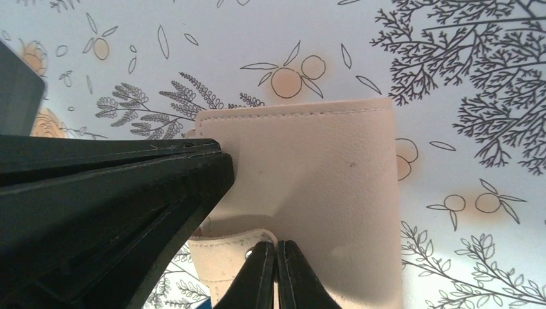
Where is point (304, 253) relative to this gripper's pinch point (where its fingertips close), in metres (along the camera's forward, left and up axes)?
(0.003, -0.009, -0.001)

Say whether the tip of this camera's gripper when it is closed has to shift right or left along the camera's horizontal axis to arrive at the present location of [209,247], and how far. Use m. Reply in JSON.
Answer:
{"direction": "left", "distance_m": 0.026}

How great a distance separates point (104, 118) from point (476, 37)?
15.1cm

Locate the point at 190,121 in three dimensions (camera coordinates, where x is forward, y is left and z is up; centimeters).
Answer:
(11.7, 3.6, 1.5)

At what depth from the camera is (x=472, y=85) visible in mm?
82

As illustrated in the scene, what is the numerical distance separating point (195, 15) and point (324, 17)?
0.163 ft

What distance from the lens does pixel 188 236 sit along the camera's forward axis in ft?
0.301

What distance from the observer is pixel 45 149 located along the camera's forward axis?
67 millimetres

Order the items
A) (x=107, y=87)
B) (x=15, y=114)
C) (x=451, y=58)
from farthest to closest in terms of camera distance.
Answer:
(x=15, y=114) → (x=107, y=87) → (x=451, y=58)

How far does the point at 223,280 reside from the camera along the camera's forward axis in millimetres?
111

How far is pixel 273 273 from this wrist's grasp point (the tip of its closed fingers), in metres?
0.017

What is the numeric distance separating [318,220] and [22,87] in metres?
0.170

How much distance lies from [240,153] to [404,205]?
2.36 inches

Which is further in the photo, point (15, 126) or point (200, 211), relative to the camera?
point (15, 126)

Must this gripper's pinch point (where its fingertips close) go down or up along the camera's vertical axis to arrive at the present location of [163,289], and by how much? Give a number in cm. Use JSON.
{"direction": "down", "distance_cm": 3.6}

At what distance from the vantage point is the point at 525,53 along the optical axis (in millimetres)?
76

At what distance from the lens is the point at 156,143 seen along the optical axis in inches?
3.28

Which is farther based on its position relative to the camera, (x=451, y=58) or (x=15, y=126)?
(x=15, y=126)

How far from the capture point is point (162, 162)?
7.6 centimetres

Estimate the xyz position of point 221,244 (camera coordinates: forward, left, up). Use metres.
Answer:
(0.103, 0.020, -0.033)

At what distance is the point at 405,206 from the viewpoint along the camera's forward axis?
9.6cm

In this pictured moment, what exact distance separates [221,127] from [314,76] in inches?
1.49

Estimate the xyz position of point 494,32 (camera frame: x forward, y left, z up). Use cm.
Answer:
(7.7, -6.2, 3.5)

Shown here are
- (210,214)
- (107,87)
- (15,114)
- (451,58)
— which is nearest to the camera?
(451,58)

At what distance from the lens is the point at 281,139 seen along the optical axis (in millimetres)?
94

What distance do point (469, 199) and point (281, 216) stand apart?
6.2 cm

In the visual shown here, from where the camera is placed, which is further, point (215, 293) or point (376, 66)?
point (215, 293)
